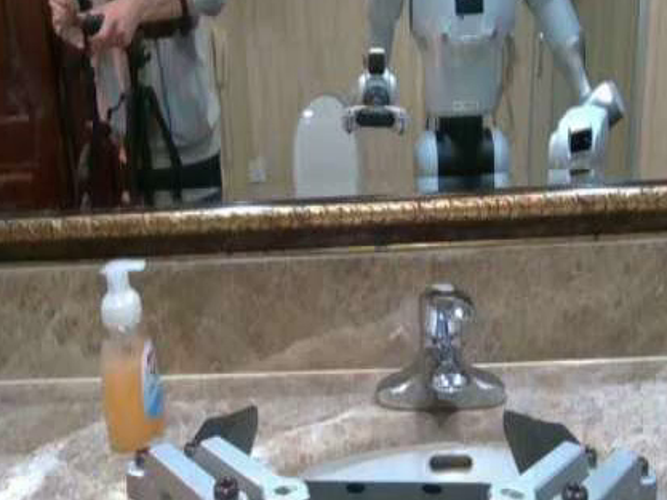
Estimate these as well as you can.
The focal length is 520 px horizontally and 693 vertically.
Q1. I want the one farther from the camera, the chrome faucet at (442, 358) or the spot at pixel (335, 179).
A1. spot at pixel (335, 179)

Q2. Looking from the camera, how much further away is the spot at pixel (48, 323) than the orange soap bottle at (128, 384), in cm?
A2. 12.9

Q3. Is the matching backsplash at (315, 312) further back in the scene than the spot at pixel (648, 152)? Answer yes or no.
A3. No

